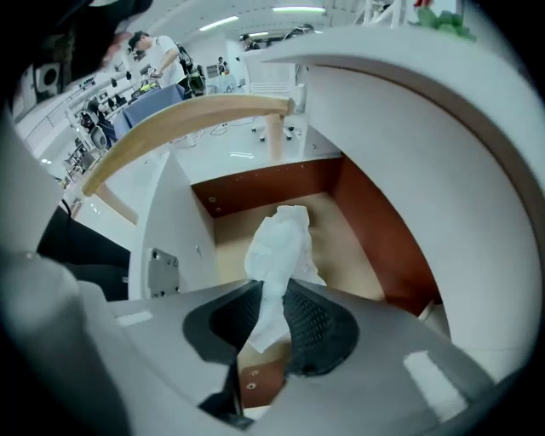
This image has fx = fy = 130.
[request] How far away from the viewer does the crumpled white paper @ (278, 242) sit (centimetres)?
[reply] 9.9 cm
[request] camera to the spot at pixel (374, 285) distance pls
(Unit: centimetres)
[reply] 18.0 cm
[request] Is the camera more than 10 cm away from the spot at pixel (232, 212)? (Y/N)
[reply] Y
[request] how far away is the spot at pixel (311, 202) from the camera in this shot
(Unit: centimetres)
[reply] 26.0 cm
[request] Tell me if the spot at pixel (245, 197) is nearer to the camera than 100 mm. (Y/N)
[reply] N
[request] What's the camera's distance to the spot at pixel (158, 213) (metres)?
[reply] 0.096 m
